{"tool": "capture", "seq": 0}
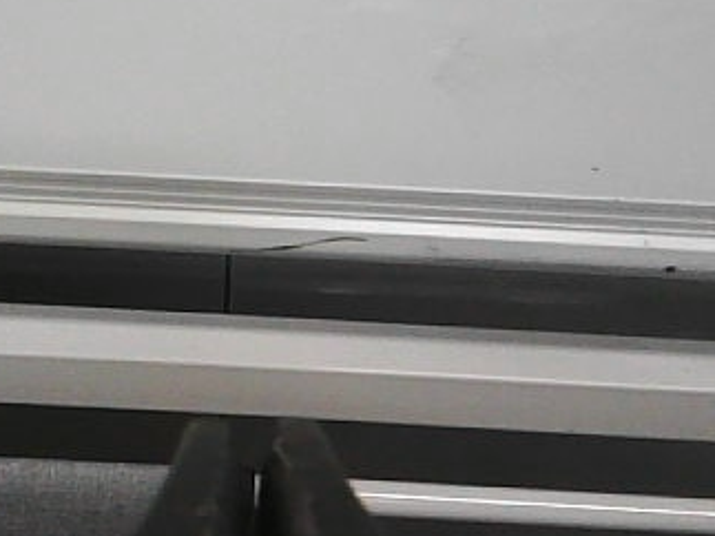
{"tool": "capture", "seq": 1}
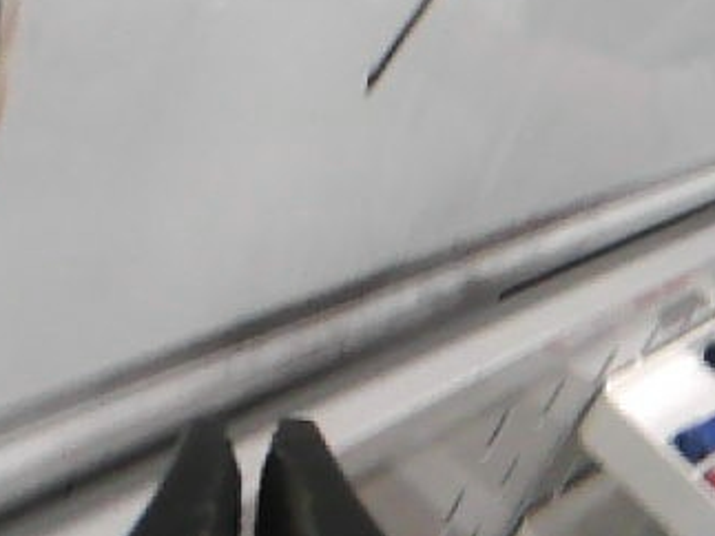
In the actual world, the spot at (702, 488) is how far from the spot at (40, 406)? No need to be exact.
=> 341 mm
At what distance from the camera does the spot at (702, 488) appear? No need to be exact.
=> 465 mm
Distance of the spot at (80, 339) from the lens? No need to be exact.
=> 187 mm
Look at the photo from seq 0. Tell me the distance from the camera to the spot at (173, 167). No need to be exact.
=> 248 mm
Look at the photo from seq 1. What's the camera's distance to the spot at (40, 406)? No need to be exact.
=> 191 mm
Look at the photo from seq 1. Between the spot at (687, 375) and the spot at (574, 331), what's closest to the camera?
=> The spot at (574, 331)
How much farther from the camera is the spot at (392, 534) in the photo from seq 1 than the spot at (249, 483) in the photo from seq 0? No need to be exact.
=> 303 mm
